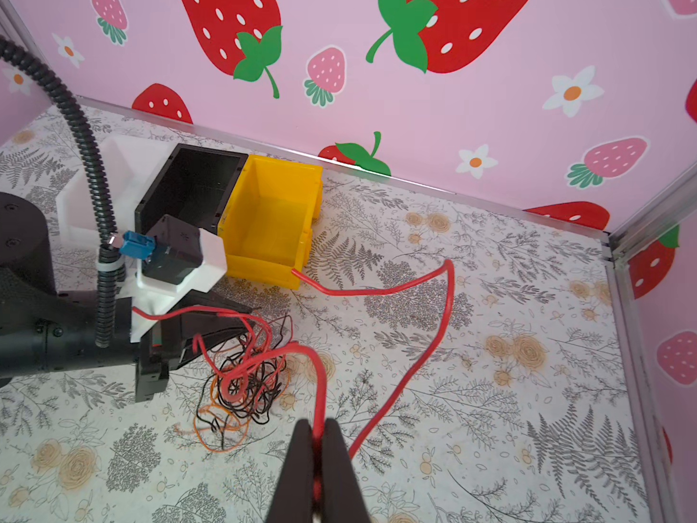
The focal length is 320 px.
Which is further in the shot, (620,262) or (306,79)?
(620,262)

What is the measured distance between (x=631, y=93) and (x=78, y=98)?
1.024 m

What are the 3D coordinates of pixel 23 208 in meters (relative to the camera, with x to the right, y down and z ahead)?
(-0.195, -0.030, 0.173)

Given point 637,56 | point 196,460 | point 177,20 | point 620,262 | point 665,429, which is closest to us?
point 196,460

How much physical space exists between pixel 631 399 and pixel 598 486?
0.403ft

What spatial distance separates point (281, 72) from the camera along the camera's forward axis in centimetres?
53.3

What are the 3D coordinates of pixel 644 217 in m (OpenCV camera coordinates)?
(0.461, -0.066, 0.552)

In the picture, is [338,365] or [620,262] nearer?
[338,365]

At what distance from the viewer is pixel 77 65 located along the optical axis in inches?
24.62

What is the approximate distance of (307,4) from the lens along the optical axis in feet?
1.470

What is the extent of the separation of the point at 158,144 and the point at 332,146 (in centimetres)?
30.6

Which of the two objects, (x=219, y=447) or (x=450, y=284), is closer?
(x=219, y=447)

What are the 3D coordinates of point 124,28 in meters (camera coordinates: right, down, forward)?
(-0.409, -0.398, 0.540)

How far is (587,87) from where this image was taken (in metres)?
0.449

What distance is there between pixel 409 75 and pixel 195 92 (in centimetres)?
41.3

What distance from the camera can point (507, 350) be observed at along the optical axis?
0.454 m

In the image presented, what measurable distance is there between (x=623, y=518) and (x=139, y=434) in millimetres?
534

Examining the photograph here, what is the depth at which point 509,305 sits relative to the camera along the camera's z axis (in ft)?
1.613

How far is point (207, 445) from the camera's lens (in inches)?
14.06

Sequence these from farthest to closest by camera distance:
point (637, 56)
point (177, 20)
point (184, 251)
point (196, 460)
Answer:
1. point (177, 20)
2. point (637, 56)
3. point (196, 460)
4. point (184, 251)

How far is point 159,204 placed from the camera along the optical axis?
1.482 feet

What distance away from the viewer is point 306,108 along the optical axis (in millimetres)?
573

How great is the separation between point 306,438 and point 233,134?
0.688 meters
